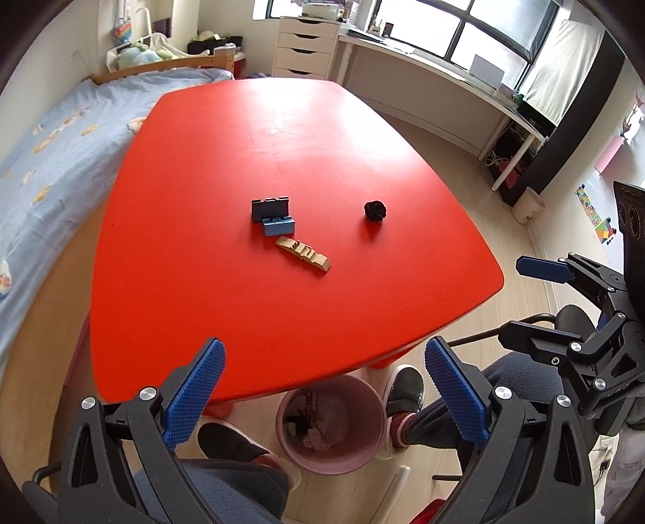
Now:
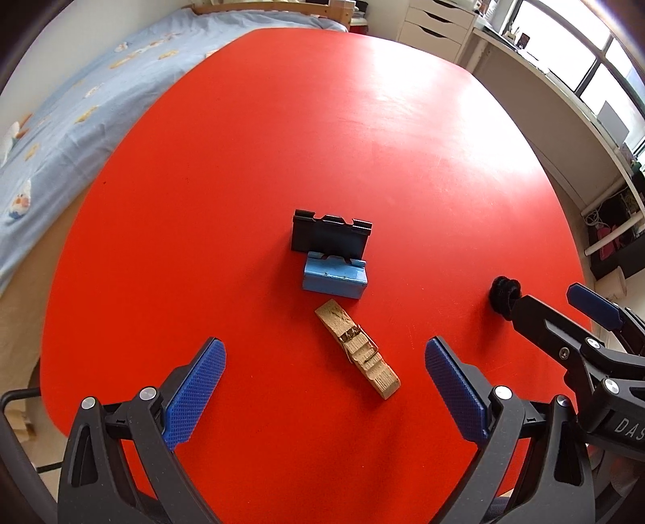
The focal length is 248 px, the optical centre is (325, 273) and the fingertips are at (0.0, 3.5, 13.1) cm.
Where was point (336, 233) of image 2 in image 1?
[272, 205]
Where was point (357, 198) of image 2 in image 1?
[277, 191]
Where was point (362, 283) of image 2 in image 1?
[293, 222]
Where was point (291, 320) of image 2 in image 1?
[265, 250]
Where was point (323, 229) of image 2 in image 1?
[266, 206]
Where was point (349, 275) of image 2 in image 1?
[285, 221]
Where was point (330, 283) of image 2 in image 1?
[278, 227]
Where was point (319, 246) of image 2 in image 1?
[266, 215]
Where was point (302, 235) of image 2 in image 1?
[256, 212]
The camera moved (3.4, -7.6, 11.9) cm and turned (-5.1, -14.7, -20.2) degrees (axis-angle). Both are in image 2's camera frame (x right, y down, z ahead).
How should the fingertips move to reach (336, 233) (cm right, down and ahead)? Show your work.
Same point in image 1: (272, 205)
Lens distortion: too large to triangulate
Depth by eye ≈ 12.5 cm
Right of the camera = (x − centre x) × depth / focal length = (336 − 325) × 12.5 / 248 = 0.6 cm
Down from the camera = (y − centre y) × depth / focal length = (233 − 273) × 12.5 / 248 = -2.0 cm
From the fingertips = (right, down, depth) − fingertips = (0.6, -2.0, 12.5) − (0.0, 3.5, 13.1) = (0.6, -5.5, -0.6) cm
Would closing now pinch that exact spot? no
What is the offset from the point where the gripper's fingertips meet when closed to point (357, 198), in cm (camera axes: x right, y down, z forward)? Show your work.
Same point in image 1: (277, 191)
Lens distortion: too large to triangulate
Depth by eye ≈ 15.9 cm
Right of the camera ≈ 2.1 cm
Down from the camera ≈ -5.0 cm
From the fingertips = (right, down, depth) − fingertips = (2.1, -5.0, 15.9) − (0.0, 3.5, 13.1) = (2.1, -8.5, 2.8) cm
Would closing now pinch that exact spot? no
